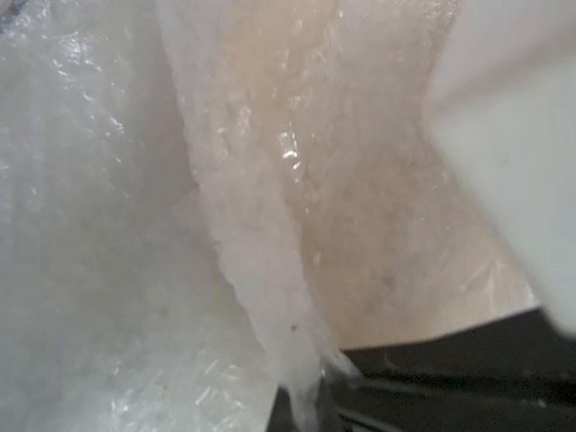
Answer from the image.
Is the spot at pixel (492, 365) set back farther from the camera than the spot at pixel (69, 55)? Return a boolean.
False
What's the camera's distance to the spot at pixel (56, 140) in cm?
15.8
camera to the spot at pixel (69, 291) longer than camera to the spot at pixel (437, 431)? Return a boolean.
True
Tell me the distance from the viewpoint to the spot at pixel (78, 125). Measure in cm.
16.1
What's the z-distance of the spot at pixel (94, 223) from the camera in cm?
15.9
